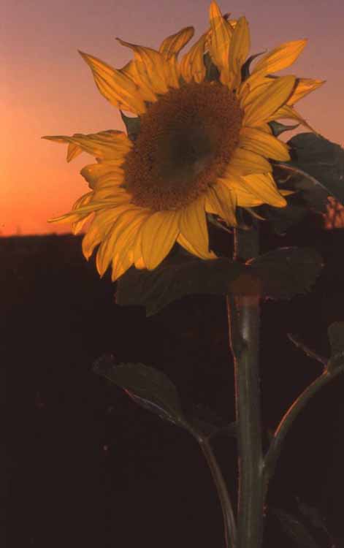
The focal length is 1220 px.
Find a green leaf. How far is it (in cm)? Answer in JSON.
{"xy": [176, 280], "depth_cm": 98.4}
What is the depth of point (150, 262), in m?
1.040
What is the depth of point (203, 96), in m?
1.044
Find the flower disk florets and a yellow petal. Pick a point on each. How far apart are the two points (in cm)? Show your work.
Flower disk florets: pixel (182, 146), depth: about 106.9 cm
Yellow petal: pixel (98, 143), depth: about 110.0 cm
Gap in the image plane: about 7.6 cm
Depth gap = 110.0 - 106.9 = 3.1 cm
Distance = sqrt(gap in the image plane^2 + depth gap^2) = sqrt(7.6^2 + 3.1^2) = 8.2 cm
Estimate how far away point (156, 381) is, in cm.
113.1
